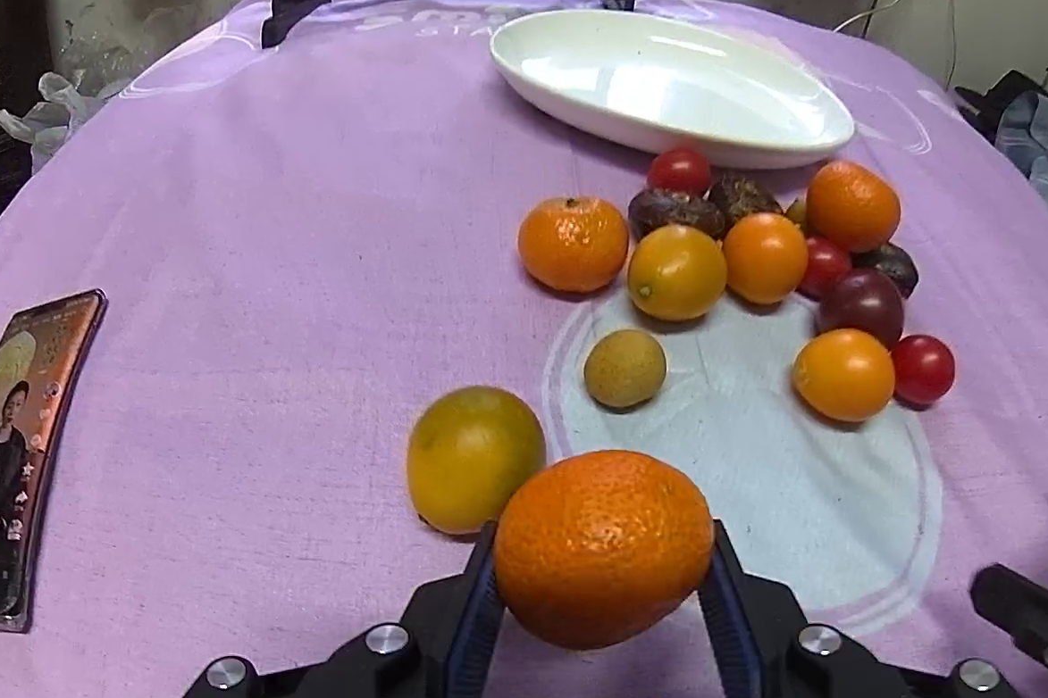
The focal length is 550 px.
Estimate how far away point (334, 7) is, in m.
0.428
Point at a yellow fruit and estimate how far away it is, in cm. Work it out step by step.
Pixel: (477, 439)
Edge pixels: (417, 513), (519, 399)
Size in the image = √((519 − 417)² + (513 − 399)²) = 153 px
Physical size ≈ 4.1 cm
Depth = focal length × physical size ÷ size in the image = 550 × 4.1 ÷ 153 = 14.7 cm
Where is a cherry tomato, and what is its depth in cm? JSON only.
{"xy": [924, 363], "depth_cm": 19.9}
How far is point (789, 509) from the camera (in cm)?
17.4
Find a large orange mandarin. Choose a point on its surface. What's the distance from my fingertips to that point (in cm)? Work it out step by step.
Where the fingertips would meet: at (599, 544), depth ≈ 13.1 cm
Large orange mandarin: at (607, 540), depth ≈ 9.1 cm
Forward = object depth − fingertip depth = 9.1 − 13.1 = -4.0 cm
Right of the fingertips ≈ 0.1 cm
Down from the fingertips ≈ -1.1 cm
Straight-line distance = √(forward² + right² + down²) = √((-4.0)² + 0.1² + (-1.1)²) = 4.1 cm
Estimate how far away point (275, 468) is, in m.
0.153
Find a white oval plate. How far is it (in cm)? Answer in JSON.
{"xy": [626, 77], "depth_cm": 35.6}
